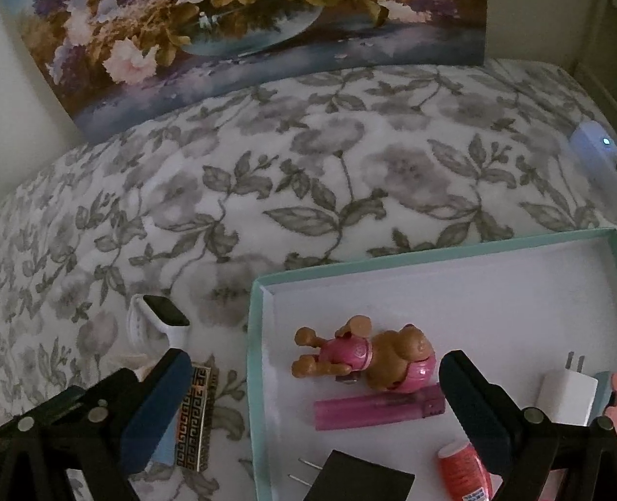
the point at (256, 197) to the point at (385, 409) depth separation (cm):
9.4
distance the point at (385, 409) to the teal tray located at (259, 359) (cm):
8.2
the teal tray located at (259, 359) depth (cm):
17.2
